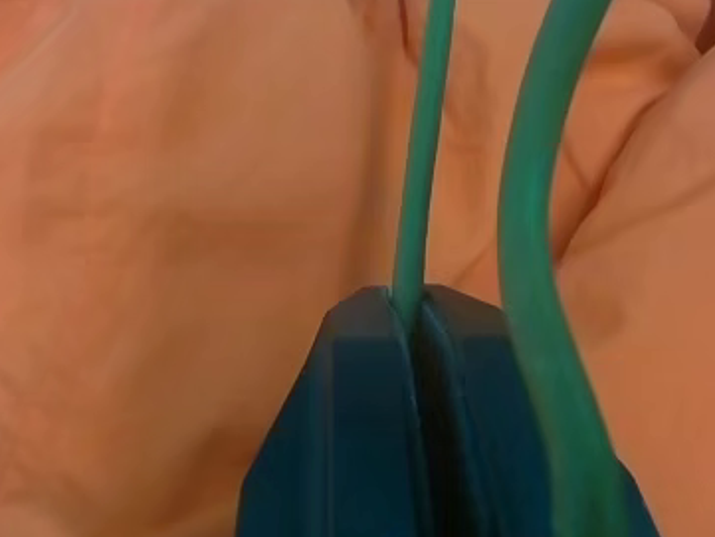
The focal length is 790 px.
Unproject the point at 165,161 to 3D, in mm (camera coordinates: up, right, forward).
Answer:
(23, -42, 168)

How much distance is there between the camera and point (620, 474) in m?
0.07

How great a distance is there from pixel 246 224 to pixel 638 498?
11.0 cm

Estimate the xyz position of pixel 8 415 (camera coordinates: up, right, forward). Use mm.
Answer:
(-29, -68, 151)

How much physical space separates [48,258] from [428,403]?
0.378 feet

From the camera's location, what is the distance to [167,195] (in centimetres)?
16.6

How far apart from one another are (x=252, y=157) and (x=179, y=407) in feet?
0.18

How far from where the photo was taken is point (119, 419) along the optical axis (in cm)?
15.0

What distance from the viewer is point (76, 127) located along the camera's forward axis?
0.568 feet

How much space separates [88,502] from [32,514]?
0.034 ft

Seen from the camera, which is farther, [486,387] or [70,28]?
[70,28]

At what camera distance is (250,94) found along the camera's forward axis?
173mm

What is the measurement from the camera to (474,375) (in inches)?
2.77

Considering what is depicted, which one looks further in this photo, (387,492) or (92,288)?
(92,288)

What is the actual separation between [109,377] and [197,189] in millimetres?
43

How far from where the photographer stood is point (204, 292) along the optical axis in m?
0.16

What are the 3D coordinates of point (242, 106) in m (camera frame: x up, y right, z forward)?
(0.036, -0.025, 0.172)

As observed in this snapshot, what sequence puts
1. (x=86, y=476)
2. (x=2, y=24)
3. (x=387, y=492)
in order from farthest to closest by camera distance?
(x=2, y=24) → (x=86, y=476) → (x=387, y=492)

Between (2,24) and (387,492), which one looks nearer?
(387,492)

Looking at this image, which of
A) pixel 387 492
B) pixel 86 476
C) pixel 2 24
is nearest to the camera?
pixel 387 492

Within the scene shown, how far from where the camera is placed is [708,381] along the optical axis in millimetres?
138

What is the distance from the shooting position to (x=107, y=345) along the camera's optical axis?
0.16 metres

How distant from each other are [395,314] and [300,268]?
0.248ft
